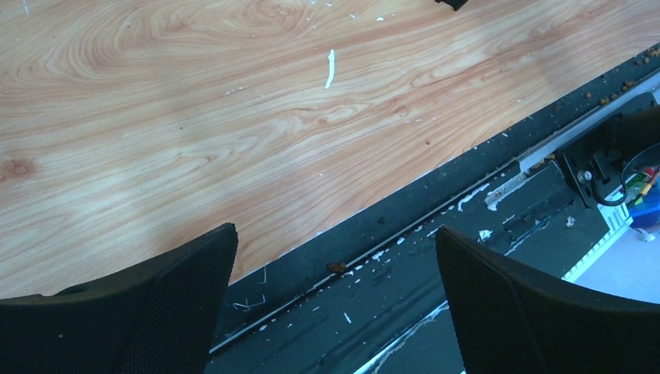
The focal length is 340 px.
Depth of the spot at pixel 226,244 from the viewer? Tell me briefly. Measured from the camera, the spot at pixel 226,244 is 138 millimeters away.
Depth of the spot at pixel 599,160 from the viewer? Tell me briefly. Measured from the camera, the spot at pixel 599,160 is 358 millimeters away.
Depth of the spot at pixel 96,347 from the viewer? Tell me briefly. Measured from the camera, the spot at pixel 96,347 is 65 millimeters away.
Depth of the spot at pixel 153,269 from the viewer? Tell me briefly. Measured from the camera, the spot at pixel 153,269 is 92 millimeters away.
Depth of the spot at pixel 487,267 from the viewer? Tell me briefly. Measured from the camera, the spot at pixel 487,267 is 99 millimeters away.
